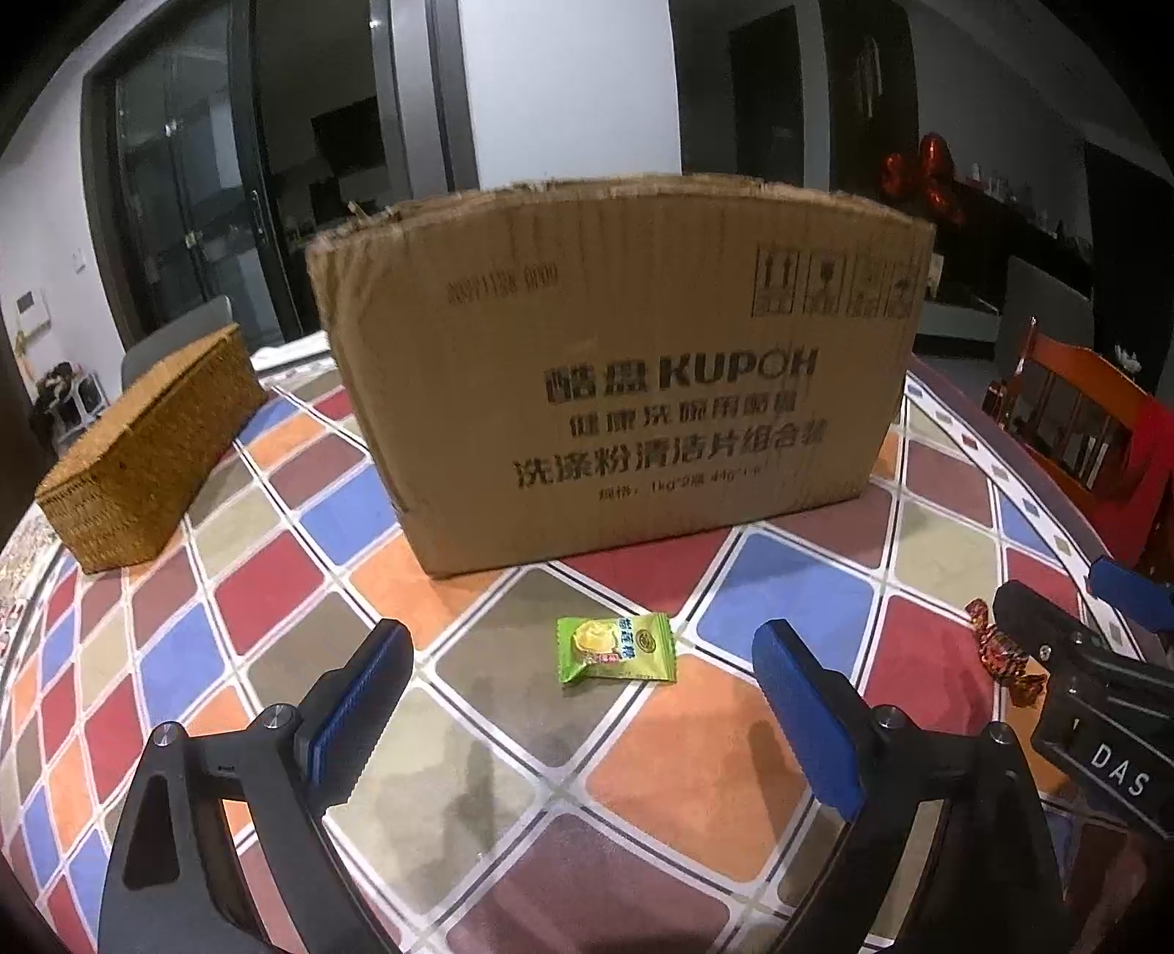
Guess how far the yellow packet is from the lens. About 156 millimeters
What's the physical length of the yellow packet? About 44 millimeters
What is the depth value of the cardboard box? About 141 millimeters
